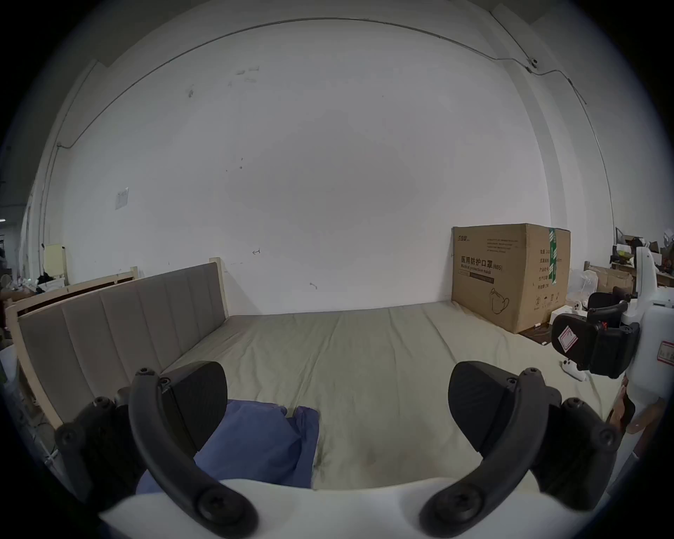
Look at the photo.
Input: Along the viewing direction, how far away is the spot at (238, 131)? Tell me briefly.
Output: The depth is 1015 mm.
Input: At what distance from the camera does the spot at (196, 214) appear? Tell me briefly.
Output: About 1080 mm.
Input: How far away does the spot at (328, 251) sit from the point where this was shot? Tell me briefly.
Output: About 1160 mm from the camera.
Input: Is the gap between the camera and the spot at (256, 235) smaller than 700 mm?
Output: No
